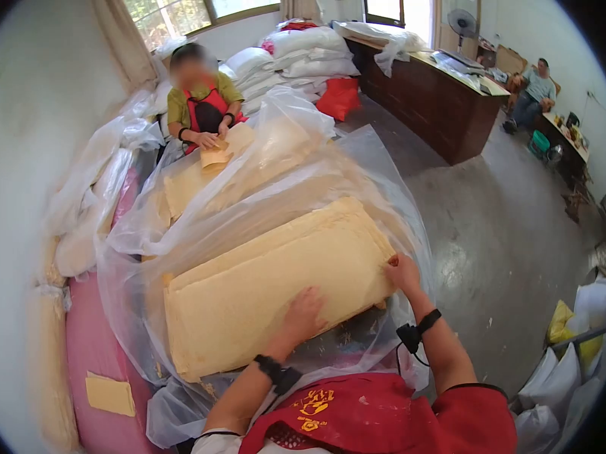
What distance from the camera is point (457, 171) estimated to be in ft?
4.942

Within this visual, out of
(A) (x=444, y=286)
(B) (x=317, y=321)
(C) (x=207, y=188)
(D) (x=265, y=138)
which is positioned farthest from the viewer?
(A) (x=444, y=286)

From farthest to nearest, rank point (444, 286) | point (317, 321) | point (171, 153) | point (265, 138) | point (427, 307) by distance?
point (171, 153) > point (444, 286) > point (265, 138) > point (317, 321) > point (427, 307)

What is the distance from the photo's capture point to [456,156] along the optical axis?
4.981 ft

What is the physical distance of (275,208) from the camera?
33.17 inches

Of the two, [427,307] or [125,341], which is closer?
[427,307]

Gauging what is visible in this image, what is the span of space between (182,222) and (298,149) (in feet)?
1.812

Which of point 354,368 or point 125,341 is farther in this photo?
point 125,341

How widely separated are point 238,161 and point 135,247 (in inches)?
20.22

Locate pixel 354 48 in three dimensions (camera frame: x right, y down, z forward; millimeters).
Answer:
(534, -1723, 1710)

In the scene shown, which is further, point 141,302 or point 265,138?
point 265,138

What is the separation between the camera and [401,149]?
1.748m

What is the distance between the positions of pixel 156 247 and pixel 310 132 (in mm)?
769

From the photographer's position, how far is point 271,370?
1.355ft

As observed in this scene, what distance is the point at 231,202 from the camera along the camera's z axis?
0.871 m

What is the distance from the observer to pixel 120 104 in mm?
1403

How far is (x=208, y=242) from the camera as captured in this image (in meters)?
0.775

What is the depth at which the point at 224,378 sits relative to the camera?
0.533 m

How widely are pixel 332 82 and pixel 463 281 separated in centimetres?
211.9

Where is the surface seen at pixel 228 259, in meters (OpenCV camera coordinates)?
(-0.240, 0.105, 0.717)

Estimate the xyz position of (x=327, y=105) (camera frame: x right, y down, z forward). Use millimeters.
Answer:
(224, -1034, 1783)

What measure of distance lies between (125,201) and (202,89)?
0.777 metres

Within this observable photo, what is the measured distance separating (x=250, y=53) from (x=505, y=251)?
252.5 cm
